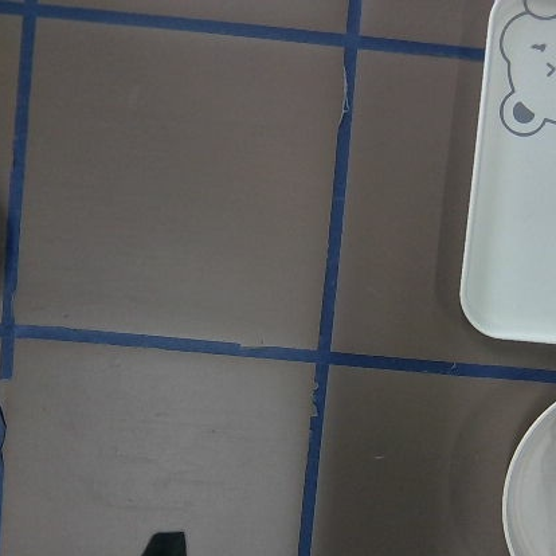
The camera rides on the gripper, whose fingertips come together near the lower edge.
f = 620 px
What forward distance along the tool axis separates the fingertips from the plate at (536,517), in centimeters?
Approx. 31.1 centimeters
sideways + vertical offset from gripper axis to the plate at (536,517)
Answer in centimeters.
Right by 15.0 centimeters, then down by 12.8 centimeters
